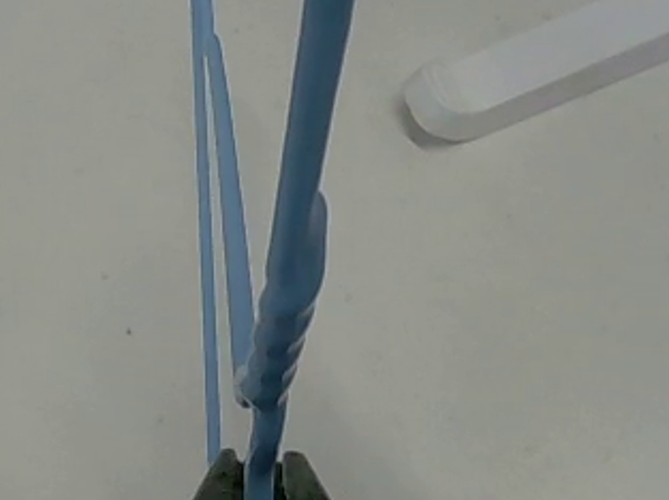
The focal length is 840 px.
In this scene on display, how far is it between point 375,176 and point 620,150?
101 millimetres

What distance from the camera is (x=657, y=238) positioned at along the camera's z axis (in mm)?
342

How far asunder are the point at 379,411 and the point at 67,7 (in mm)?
277

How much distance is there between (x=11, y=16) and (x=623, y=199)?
0.328 meters

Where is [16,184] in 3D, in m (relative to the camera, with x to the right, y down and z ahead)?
(-0.159, -0.033, 0.413)

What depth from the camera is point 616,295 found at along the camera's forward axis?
13.22 inches

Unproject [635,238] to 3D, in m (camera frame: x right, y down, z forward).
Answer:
(0.119, -0.004, 0.344)

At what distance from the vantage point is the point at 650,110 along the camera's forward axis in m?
0.364

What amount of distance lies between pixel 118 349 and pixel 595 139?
0.728 ft

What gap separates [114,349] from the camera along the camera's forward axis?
0.367 metres

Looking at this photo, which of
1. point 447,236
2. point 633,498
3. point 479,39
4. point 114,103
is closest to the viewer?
point 633,498

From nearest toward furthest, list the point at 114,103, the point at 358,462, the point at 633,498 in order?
the point at 633,498 < the point at 358,462 < the point at 114,103

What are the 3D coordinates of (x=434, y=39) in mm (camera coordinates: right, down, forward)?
(45, -95, 397)

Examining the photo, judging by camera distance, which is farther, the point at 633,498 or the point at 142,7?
the point at 142,7

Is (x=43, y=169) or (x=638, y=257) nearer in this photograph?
(x=638, y=257)

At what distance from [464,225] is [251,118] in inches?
4.50

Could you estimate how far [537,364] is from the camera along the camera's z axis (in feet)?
1.084

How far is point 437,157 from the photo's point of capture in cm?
37.4

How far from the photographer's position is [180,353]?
1.182 feet

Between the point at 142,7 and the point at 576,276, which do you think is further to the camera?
the point at 142,7

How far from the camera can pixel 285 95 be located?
0.402m

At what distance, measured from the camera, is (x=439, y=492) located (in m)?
0.317

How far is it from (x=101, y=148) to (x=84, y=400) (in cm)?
12.7
